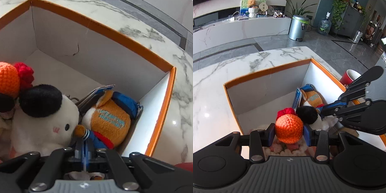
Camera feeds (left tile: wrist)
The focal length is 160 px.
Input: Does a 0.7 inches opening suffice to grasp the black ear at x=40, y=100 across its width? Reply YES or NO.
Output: NO
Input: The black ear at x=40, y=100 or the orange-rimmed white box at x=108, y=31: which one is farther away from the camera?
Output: I think the orange-rimmed white box.
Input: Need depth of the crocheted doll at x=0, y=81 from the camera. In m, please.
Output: The crocheted doll at x=0, y=81 sits about 0.12 meters away.
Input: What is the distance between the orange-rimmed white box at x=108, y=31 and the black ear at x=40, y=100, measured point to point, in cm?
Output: Somewhere around 11 centimeters.
